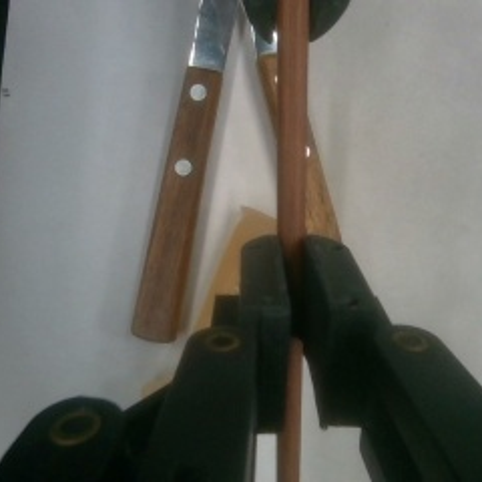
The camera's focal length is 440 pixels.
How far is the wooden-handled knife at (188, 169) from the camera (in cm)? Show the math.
Real span ≈ 1.3 cm
Edges: (166, 165), (203, 172)
Apparent span = √((203 - 166)² + (172 - 165)²) = 38 px
Depth = focal length × real span / apparent span = 440 × 1.3 / 38 = 15.1 cm
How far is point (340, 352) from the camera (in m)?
0.073
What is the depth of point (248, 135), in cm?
16.8
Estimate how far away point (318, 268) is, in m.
0.083
